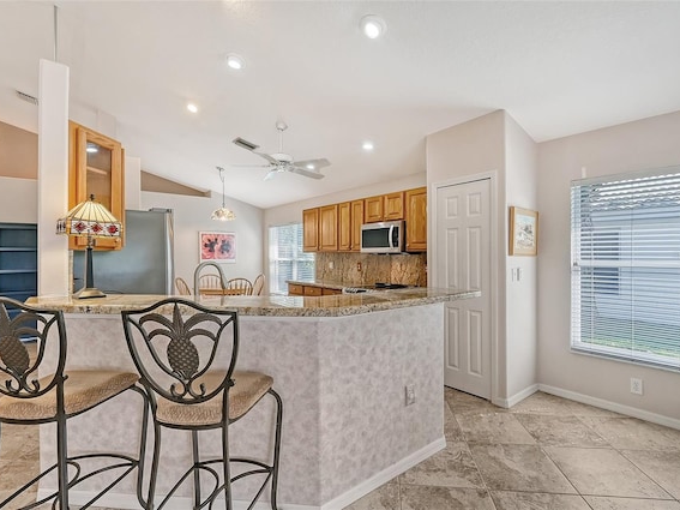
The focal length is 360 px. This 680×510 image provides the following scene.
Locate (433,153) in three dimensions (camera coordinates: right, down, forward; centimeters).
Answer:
(93, -102, 360)

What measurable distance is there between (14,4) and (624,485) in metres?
5.08

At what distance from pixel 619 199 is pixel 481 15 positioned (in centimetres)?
200

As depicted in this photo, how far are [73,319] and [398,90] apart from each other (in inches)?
106

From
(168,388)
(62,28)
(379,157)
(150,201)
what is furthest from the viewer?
(150,201)

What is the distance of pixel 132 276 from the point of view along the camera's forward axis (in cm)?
340

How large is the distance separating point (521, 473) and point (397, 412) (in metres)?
0.85

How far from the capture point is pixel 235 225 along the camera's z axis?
7257 mm

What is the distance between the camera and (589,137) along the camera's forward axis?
3.19 meters

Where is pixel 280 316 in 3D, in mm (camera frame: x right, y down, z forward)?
(-283, 286, 1666)

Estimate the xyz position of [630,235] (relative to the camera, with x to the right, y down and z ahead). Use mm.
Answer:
(2369, -158, 2974)

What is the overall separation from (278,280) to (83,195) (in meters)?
5.01

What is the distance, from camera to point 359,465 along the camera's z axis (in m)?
1.91

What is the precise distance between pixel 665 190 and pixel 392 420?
107 inches

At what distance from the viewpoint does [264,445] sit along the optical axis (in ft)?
5.84

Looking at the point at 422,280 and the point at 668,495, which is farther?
the point at 422,280

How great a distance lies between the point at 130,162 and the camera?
4.39 m

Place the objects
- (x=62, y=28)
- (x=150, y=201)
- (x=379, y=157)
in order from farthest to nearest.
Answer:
(x=150, y=201)
(x=379, y=157)
(x=62, y=28)

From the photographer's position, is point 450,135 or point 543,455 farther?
point 450,135

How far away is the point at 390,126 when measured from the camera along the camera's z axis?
3528 millimetres

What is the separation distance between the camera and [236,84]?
3180 millimetres

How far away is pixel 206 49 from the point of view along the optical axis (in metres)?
2.75

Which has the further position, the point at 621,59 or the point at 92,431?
the point at 621,59
